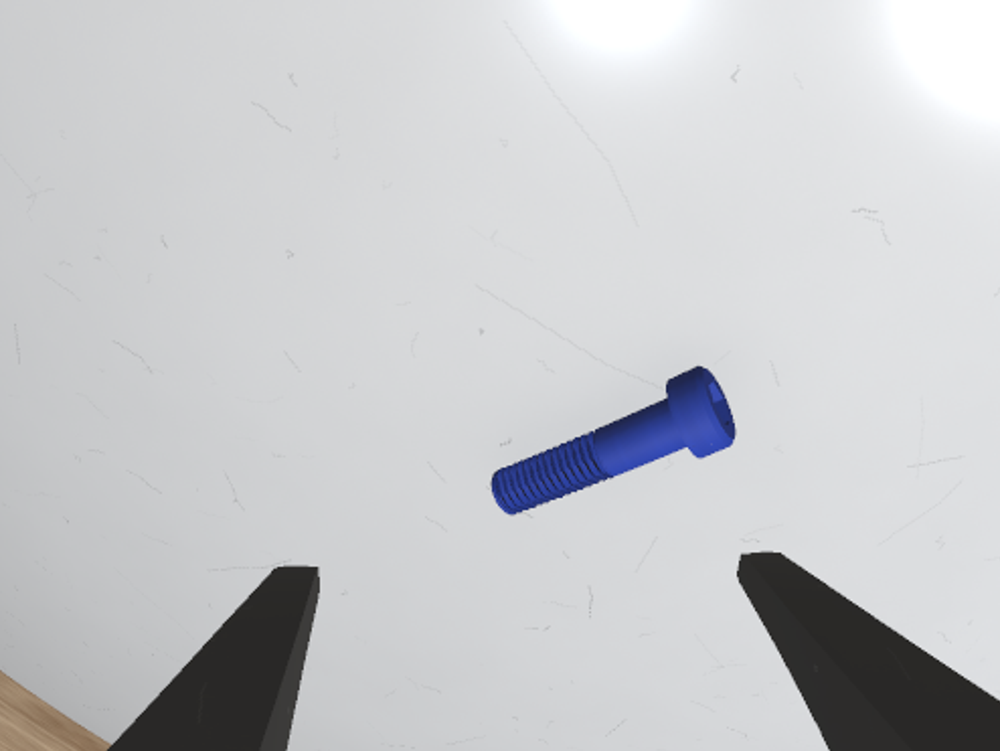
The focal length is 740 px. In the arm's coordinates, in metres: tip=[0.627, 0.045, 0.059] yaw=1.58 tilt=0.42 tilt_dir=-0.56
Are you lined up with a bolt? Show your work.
Bolt: pixel (624, 444)
Going straight down, the gripper lands at: (570, 370)
Gap right in the image ≈ 0.013 m
Gap up in the image ≈ -0.007 m
Image right, in the arm's axes = (cos(yaw), sin(yaw)) = (cos(1.58), sin(1.58)) = (-0.009, 1.000)
Image up, in the arm's axes = (-sin(yaw), cos(yaw)) = (-1.000, -0.009)
Move = gap right * image right + gap up * image up = 0.013 * (-0.009, 1.000) + (-0.007) * (-1.000, -0.009) = (0.007, 0.013) m
New position = tip + move = (0.627, 0.045) + (0.007, 0.013) = (0.634, 0.058) m
Distance to move = sqrt(0.007^2 + 0.013^2) = 0.015 m
Lined up (within 0.02 m)? 0.015 < 0.02, so yes
